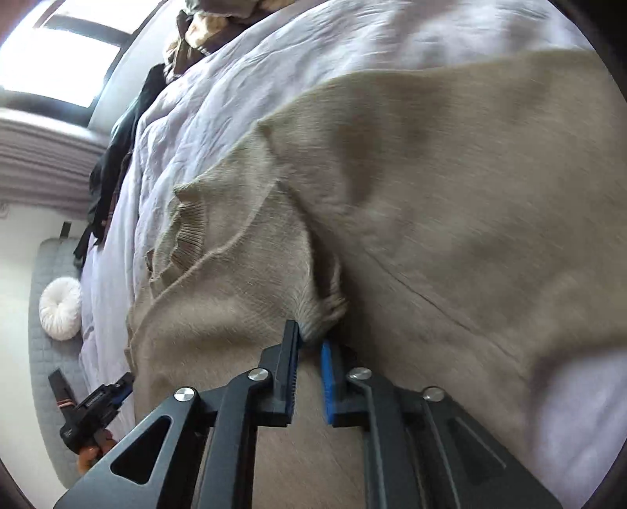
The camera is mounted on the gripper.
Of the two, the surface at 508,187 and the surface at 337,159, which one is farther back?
the surface at 337,159
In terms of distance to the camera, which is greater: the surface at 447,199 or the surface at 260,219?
the surface at 260,219
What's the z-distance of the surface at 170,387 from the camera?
about 18.6 centimeters
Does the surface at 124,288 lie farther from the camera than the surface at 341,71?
yes
